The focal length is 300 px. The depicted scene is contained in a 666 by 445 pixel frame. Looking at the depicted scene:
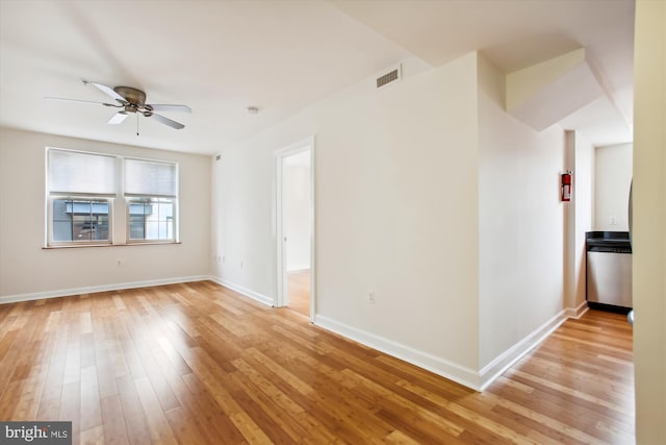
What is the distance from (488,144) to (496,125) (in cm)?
24

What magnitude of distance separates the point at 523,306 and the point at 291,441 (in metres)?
2.41

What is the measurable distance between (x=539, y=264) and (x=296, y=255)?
5446mm

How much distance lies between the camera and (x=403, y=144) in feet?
9.00

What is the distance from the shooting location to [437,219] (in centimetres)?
250

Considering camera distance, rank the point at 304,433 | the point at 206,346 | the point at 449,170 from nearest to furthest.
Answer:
the point at 304,433 < the point at 449,170 < the point at 206,346

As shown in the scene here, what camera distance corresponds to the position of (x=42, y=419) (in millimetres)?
1929

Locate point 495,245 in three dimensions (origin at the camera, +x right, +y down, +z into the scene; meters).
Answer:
(1.33, 0.19, 2.47)

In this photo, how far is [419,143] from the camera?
2.62 metres

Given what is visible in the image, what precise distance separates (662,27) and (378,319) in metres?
2.62

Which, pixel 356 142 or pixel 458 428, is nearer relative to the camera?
pixel 458 428

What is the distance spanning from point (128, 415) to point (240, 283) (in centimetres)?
345

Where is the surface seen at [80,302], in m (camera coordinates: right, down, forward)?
(-3.94, 1.25, 4.72)

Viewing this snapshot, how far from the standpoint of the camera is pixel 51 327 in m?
3.60

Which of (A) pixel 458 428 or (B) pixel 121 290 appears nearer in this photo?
(A) pixel 458 428

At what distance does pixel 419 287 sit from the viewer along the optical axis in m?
2.63

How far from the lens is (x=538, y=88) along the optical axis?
97.1 inches

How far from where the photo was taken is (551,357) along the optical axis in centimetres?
279

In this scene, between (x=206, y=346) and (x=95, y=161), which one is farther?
(x=95, y=161)

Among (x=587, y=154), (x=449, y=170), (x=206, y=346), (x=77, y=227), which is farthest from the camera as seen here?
(x=77, y=227)

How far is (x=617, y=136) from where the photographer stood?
166 inches

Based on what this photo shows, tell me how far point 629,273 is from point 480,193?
3.41m

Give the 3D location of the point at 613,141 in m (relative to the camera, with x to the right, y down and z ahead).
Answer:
(4.14, -1.20, 4.46)
